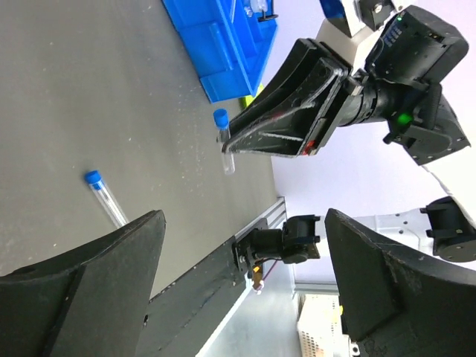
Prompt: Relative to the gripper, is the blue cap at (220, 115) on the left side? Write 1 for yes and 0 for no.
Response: 1

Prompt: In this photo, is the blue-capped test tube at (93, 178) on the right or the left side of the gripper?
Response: left

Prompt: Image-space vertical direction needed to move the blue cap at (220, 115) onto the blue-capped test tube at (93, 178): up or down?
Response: down

